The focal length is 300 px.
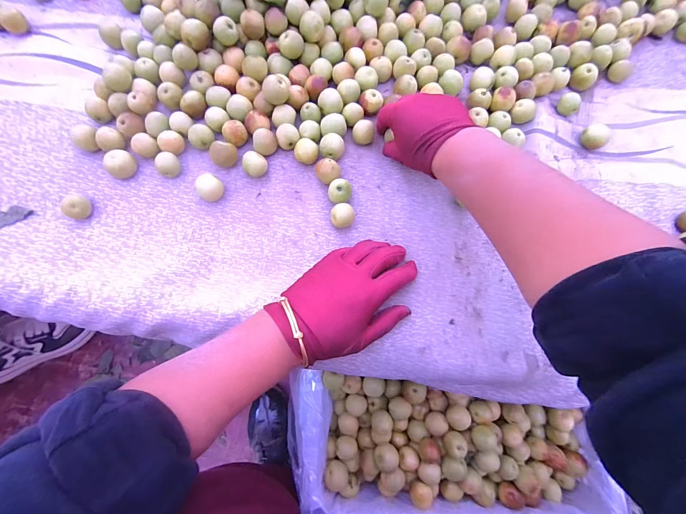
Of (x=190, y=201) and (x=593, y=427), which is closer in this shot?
(x=593, y=427)

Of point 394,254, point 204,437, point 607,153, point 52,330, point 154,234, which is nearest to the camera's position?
point 204,437

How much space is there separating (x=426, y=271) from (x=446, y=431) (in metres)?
0.23

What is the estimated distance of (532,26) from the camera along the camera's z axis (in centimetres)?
43.0

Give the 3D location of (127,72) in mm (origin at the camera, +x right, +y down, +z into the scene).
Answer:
(-274, -234, 381)

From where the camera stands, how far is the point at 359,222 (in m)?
0.36

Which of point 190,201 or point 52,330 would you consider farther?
point 52,330

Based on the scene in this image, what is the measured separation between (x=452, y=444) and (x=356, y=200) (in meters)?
0.34

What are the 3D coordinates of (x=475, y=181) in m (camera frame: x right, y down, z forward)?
(0.112, -0.064, 0.255)

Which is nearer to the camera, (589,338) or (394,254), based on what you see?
(589,338)

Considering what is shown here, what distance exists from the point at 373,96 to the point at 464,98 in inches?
5.25

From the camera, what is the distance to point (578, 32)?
0.42 m

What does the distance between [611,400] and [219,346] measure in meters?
0.26

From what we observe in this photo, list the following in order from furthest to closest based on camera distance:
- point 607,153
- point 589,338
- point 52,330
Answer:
point 52,330 > point 607,153 > point 589,338

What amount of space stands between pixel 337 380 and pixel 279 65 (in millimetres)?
432

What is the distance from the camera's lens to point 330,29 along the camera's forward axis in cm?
40.9

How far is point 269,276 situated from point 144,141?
227mm

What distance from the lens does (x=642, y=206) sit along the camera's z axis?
0.38 m

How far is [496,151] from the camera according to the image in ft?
0.82

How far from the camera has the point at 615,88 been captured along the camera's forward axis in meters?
0.42

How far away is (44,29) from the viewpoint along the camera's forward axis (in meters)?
0.42

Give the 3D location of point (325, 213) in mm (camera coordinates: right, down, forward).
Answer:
(-21, -52, 359)

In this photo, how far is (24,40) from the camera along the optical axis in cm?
42.0
